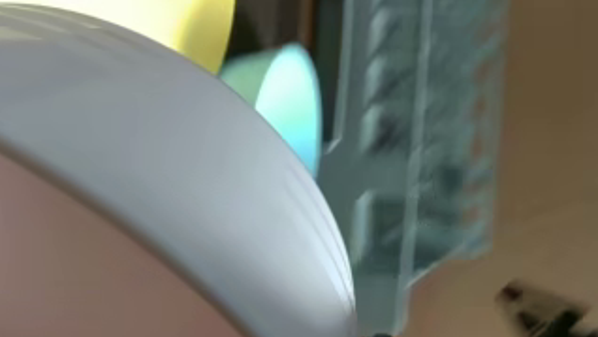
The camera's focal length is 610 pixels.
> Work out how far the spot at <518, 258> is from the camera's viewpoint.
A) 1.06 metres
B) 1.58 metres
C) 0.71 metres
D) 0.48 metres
A
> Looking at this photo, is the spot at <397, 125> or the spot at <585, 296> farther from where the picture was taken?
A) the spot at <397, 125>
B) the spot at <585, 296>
B
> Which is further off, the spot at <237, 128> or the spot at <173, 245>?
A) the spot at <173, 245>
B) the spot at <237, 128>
B
